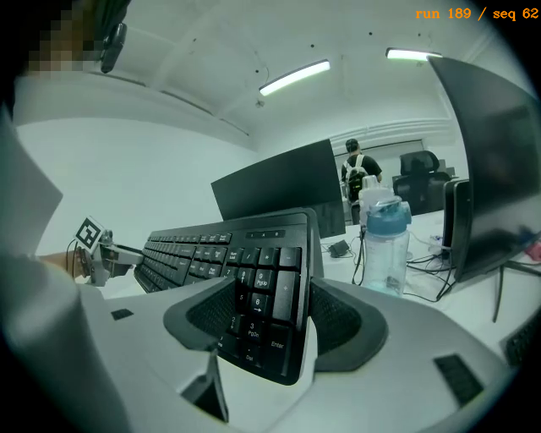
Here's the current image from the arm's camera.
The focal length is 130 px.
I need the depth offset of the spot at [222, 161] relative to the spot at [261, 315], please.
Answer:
About 2122 mm
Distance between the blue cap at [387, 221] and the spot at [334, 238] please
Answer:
About 582 mm
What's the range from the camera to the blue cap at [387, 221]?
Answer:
About 155 mm
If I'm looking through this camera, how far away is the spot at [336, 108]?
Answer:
About 2182 mm
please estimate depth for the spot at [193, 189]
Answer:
About 1627 mm
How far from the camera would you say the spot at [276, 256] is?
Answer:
About 100 mm
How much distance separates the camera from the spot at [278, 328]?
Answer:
About 70 mm
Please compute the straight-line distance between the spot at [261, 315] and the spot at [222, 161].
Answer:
About 2555 mm
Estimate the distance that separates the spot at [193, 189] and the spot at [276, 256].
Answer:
About 1953 mm
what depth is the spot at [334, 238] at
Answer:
About 691 mm
